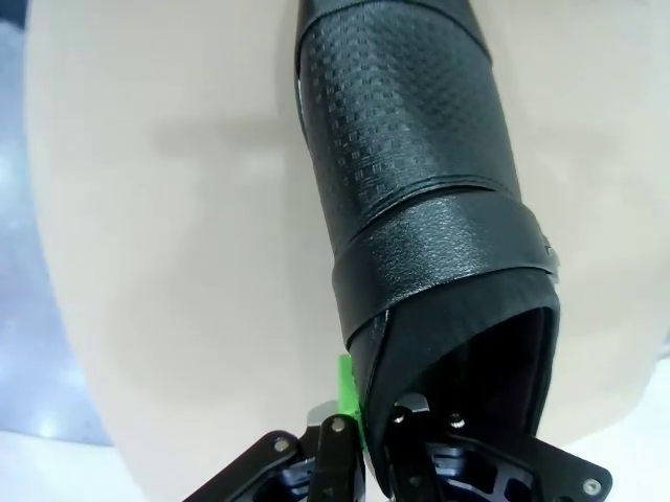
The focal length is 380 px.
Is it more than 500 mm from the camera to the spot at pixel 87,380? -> no
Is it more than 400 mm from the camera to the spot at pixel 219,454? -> no
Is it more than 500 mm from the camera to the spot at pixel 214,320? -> no
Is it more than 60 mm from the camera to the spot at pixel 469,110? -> yes
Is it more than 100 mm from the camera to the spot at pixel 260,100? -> yes
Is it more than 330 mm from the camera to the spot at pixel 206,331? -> no
